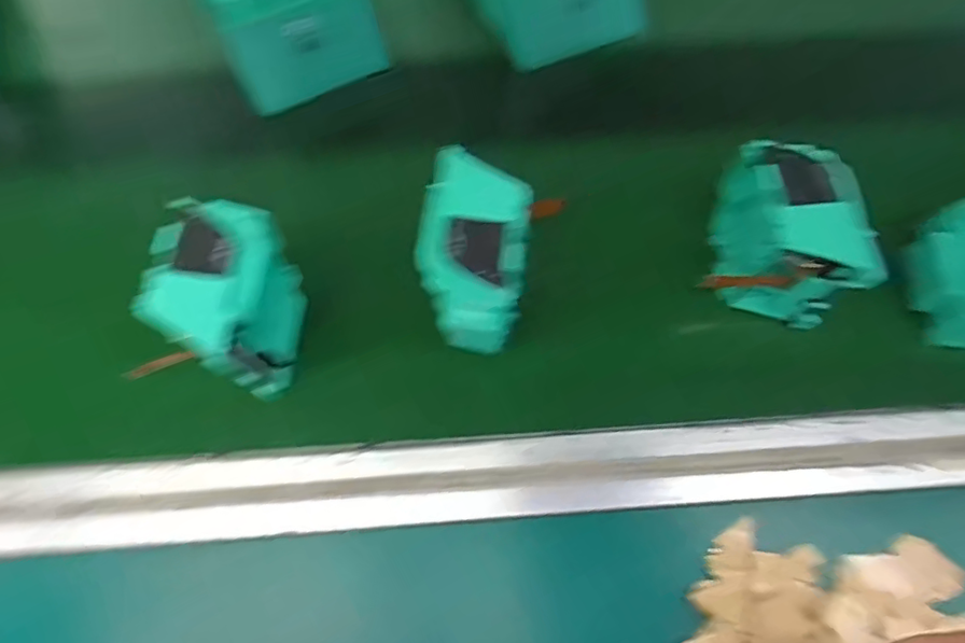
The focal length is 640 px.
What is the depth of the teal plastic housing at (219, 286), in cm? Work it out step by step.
Endpoints: (257, 207), (205, 368)
Physical size ≈ 8.2 cm
Apparent size = √((257 - 205)² + (368 - 207)²) = 169 px
Distance from the camera = focal length × physical size / apparent size = 640 × 8.2 / 169 = 31.1 cm
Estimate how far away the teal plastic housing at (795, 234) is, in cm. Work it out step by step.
Endpoints: (796, 143), (796, 328)
Physical size ≈ 9.3 cm
Apparent size = 328 - 143 = 185 px
Distance from the camera = focal length × physical size / apparent size = 640 × 9.3 / 185 = 32.2 cm
